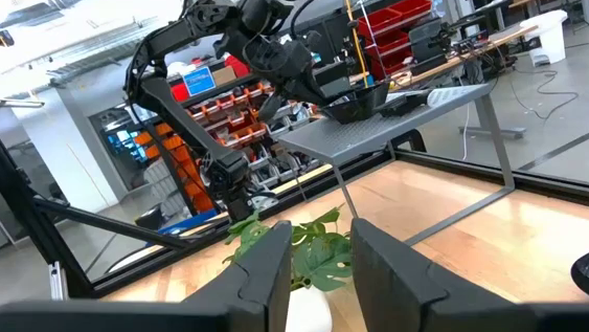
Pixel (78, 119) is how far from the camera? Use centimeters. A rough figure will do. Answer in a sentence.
From the viewpoint of this photo, pixel (78, 119) is 423 centimeters away.
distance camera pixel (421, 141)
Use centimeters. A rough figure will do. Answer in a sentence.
Pixel (421, 141) lies at roughly 79 centimeters from the camera.
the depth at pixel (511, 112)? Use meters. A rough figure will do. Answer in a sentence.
From the viewpoint of this photo, pixel (511, 112) is 3.23 meters away.
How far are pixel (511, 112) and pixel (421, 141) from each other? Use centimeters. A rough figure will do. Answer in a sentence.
As the crow flies, pixel (511, 112) to pixel (421, 141) is 303 centimeters.
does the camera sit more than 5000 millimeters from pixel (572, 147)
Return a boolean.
false
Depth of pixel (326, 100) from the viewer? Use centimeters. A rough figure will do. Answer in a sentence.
The distance between the lens and pixel (326, 100) is 64 centimeters.
